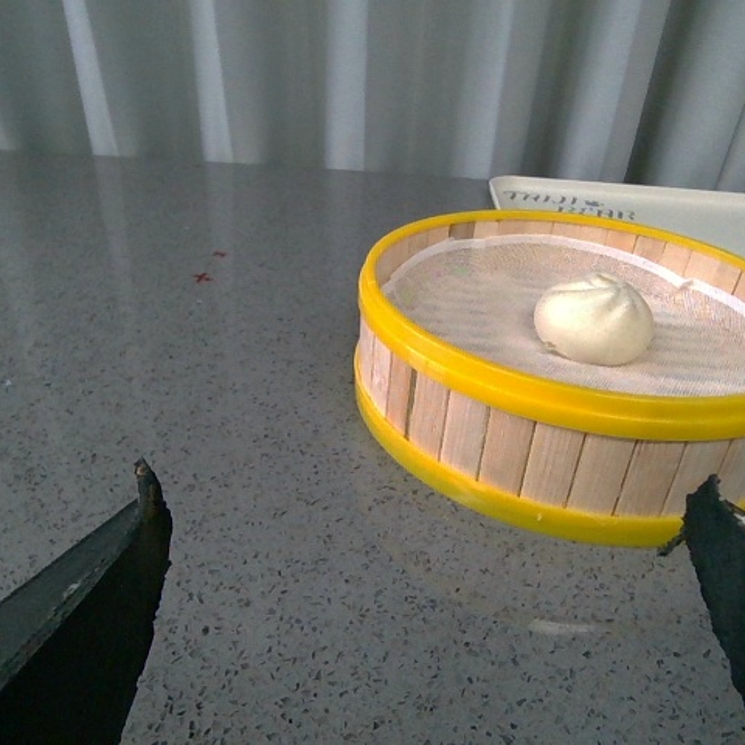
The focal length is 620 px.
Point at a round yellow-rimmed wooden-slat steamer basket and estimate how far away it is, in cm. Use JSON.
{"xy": [559, 458], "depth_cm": 22.6}
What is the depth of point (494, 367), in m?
0.23
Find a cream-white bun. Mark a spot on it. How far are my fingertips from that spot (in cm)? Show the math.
Where the fingertips would meet: at (421, 512), depth ≈ 10.2 cm
Cream-white bun: at (593, 318), depth ≈ 29.4 cm
Forward = object depth - fingertip depth = 29.4 - 10.2 = 19.2 cm
Right of the fingertips ≈ 9.9 cm
Down from the fingertips ≈ -5.1 cm
Straight-line distance = √(forward² + right² + down²) = √(19.2² + 9.9² + (-5.1)²) = 22.2 cm
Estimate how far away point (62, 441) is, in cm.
28.1
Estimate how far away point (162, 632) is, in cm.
20.0
